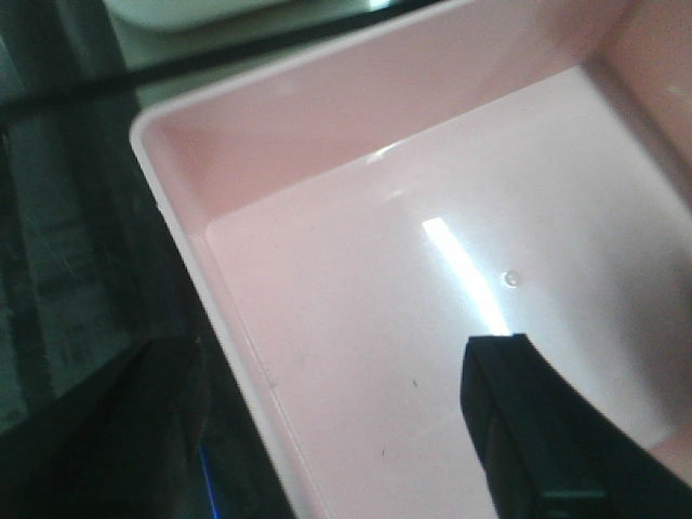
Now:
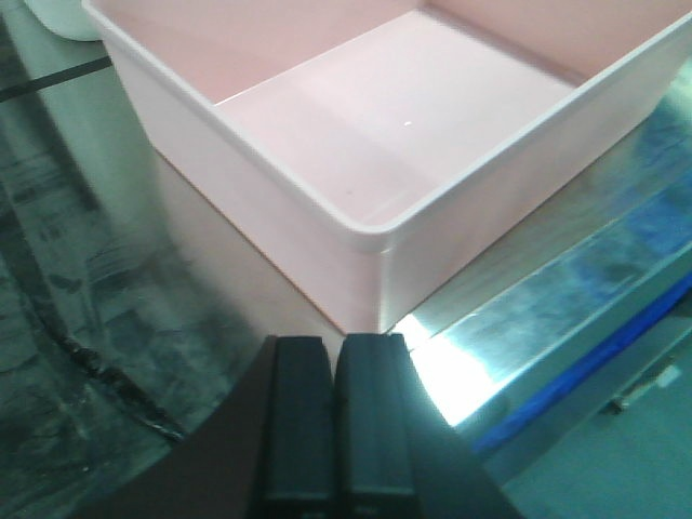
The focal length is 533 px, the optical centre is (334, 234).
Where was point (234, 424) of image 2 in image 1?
on the gripper
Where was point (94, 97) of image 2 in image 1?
hidden
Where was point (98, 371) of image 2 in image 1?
out of view
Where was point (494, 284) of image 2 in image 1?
out of view
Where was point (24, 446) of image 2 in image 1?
out of view
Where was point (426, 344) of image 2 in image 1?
out of view
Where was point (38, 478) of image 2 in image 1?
out of view
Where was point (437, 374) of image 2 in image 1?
out of view
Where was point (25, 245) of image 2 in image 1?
[42, 369]
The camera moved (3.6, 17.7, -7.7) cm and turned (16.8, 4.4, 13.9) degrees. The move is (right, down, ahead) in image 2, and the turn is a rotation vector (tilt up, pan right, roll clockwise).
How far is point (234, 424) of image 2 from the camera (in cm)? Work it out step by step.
Same point in image 1: it moves with the camera, so can't triangulate
Depth ≈ 8.3 cm
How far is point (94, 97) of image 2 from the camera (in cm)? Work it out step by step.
Same point in image 1: hidden, so can't triangulate
Depth ≈ 40.3 cm
